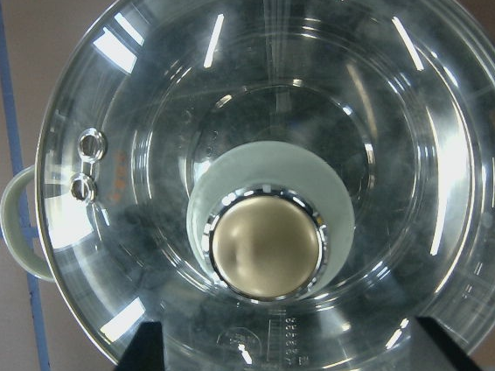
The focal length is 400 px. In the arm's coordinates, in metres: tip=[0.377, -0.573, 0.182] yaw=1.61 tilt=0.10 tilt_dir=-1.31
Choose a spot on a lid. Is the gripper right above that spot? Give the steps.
Lid: pixel (357, 69)
Going straight down, the gripper lands at: (288, 223)
Offset right in the picture ~ 0.046 m
Offset up in the picture ~ 0.116 m
Picture right, in the arm's axes = (cos(yaw), sin(yaw)) = (cos(1.61), sin(1.61)) = (-0.039, 0.999)
Picture up, in the arm's axes = (-sin(yaw), cos(yaw)) = (-0.999, -0.039)
Move = offset right * picture right + offset up * picture up = 0.046 * (-0.039, 0.999) + 0.116 * (-0.999, -0.039) = (-0.118, 0.041) m
Goal = tip + move = (0.377, -0.573) + (-0.118, 0.041) = (0.259, -0.532) m
Distance to move = sqrt((-0.118)**2 + 0.041**2) = 0.125 m
Lined up (within 0.02 m)? 0.125 >= 0.02, so no
